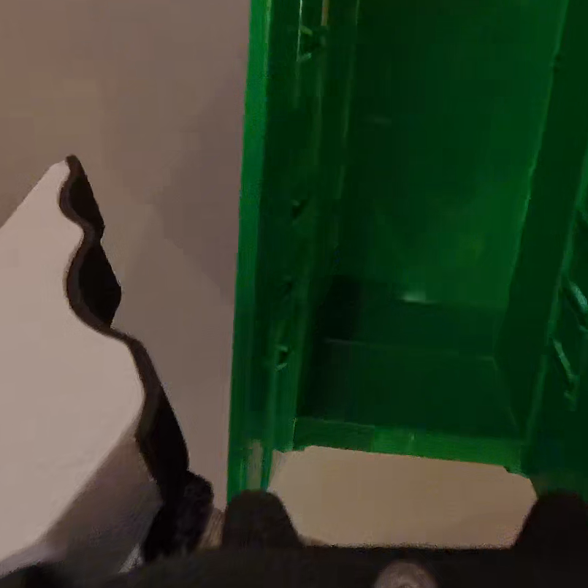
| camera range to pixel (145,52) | 23.1cm |
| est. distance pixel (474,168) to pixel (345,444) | 11.0cm |
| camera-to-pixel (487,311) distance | 23.7cm |
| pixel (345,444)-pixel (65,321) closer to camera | Pixel (65,321) |
